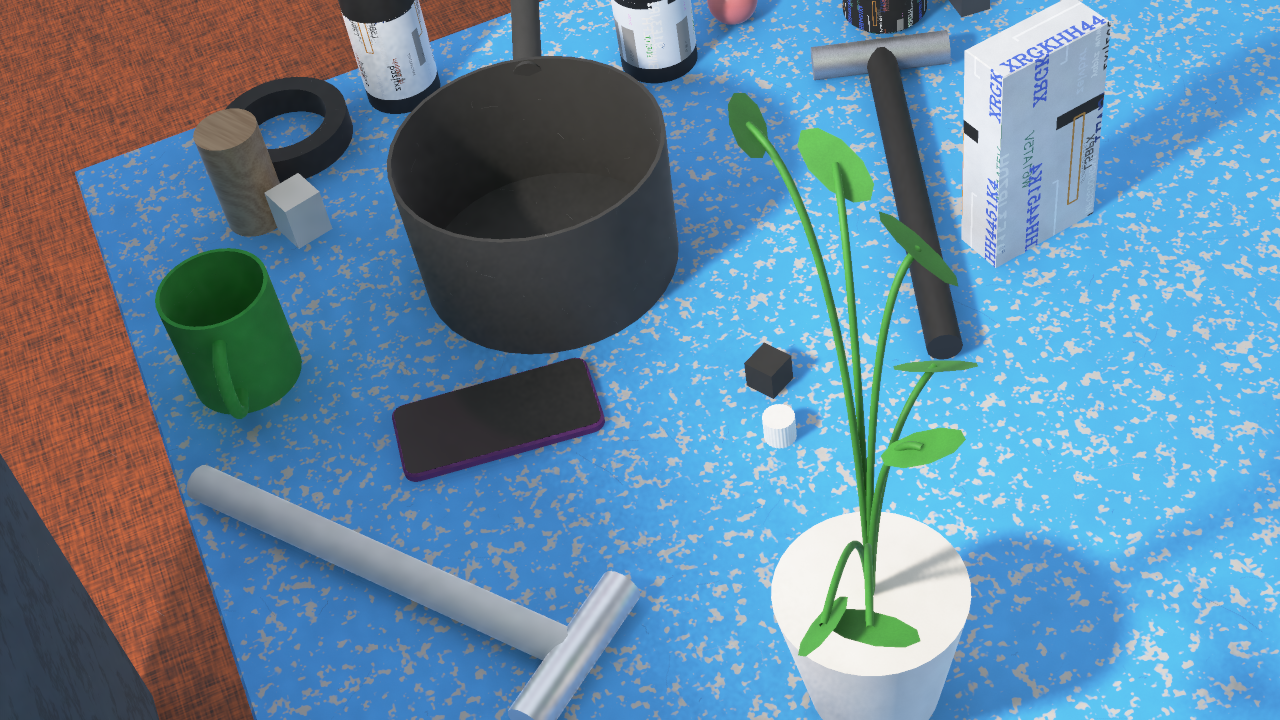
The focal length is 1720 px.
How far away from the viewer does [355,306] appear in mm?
1299

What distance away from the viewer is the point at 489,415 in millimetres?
1197

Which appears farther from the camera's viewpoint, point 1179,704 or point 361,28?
point 361,28

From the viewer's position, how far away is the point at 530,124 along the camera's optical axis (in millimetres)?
1331

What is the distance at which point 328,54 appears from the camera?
2733mm

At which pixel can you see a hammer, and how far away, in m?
[442,590], 1.081 m

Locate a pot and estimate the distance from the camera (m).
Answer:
[535,180], 1.364 m

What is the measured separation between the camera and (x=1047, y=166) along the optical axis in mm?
1200

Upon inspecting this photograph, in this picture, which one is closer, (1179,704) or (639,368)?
(1179,704)

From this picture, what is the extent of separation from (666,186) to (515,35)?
18.6cm

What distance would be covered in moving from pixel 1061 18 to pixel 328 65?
1.760 m

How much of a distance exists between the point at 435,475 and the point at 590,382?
4.97 inches

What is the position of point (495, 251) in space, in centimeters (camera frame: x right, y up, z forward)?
(-9.8, 7.3, 116.5)

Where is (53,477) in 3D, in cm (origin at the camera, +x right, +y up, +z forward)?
(-74.7, -15.0, 219.6)

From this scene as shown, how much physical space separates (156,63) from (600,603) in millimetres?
1977

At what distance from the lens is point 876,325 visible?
4.002 feet

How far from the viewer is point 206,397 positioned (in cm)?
123.5

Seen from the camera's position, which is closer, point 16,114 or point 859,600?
point 859,600

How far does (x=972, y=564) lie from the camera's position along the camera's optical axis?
107.4cm
